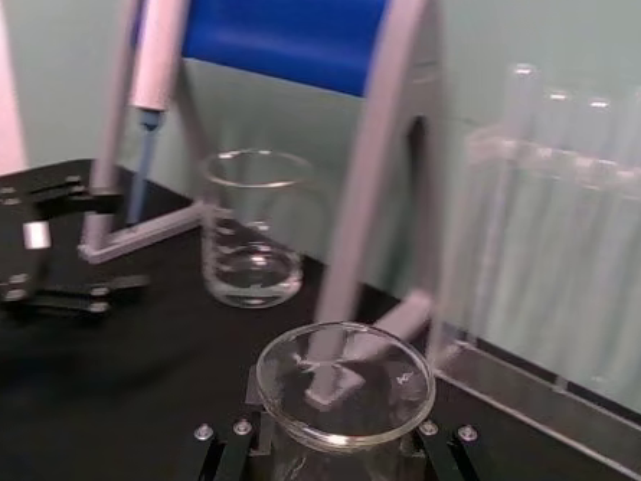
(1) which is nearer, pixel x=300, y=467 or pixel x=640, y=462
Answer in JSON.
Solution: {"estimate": "pixel x=300, y=467"}
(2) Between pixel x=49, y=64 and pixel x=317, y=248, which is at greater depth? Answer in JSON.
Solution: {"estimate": "pixel x=49, y=64"}
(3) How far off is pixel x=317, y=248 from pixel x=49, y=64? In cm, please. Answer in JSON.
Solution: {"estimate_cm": 54.1}
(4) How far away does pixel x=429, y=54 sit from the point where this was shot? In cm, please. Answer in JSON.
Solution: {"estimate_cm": 34.3}
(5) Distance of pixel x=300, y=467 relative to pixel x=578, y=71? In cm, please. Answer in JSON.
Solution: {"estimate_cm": 32.5}
